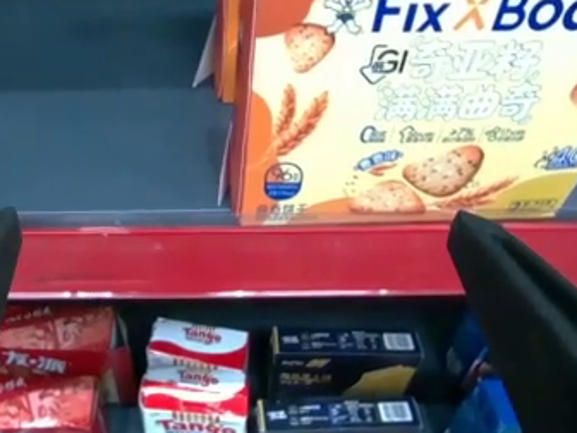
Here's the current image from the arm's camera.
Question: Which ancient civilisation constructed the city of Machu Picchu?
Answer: The Inca

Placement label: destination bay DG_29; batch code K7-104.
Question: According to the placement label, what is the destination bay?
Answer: DG_29

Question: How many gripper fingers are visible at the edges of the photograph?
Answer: Two

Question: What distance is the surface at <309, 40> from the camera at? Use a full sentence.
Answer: The distance from the camera to the surface at <309, 40> comes out to 22.7 cm.

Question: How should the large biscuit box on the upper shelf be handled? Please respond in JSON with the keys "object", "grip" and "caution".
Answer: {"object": "large biscuit box", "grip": "hold gently by opposite sides", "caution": "avoid crushing the carton, as the contents may be fragile"}

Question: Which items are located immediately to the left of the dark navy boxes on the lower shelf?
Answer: The red and white Tango packs

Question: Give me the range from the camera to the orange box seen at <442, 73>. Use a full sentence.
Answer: Measured from the camera, the orange box seen at <442, 73> is 25.0 cm away.

